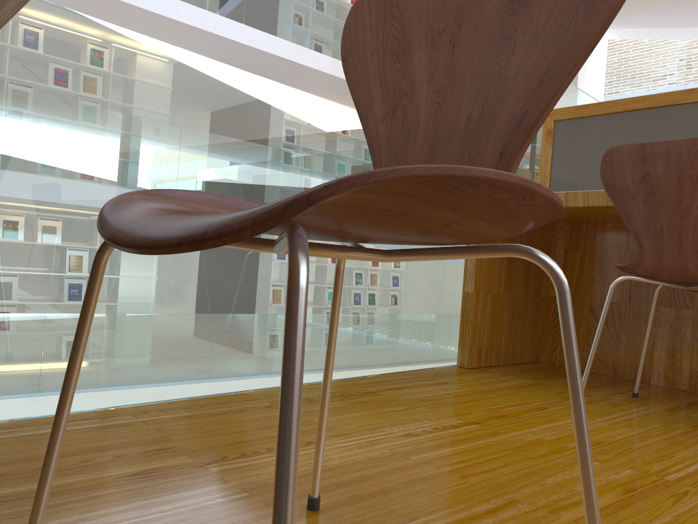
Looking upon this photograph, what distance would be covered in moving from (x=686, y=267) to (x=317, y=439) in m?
1.08

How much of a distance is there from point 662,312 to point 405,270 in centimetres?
91

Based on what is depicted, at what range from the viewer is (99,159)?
1.19 metres

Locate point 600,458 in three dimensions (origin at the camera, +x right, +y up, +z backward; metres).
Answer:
(0.48, -0.38, -1.16)

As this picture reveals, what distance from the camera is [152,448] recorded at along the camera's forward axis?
101cm

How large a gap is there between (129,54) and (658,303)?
1816 millimetres

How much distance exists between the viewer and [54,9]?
1.11m

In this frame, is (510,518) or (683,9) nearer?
(510,518)

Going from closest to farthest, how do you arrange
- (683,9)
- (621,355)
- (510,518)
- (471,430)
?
(510,518) → (471,430) → (621,355) → (683,9)

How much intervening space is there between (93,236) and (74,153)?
0.16m

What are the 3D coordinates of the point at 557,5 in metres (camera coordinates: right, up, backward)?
(0.20, 0.24, -0.57)

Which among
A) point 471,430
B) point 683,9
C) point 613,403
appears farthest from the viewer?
point 683,9

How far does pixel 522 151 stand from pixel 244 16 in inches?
283

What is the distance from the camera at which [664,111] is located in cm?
214

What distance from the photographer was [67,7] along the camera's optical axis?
6264 millimetres

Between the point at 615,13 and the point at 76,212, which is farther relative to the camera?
the point at 76,212

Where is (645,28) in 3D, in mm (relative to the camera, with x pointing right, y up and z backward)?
(4606, 3612, -9379)

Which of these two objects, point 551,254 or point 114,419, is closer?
point 114,419

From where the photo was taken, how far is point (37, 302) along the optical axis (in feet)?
3.67

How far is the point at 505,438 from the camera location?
1245 millimetres

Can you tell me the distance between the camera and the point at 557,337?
2.34 meters

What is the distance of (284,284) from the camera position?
61.0 inches

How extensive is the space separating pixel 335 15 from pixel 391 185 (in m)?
8.26
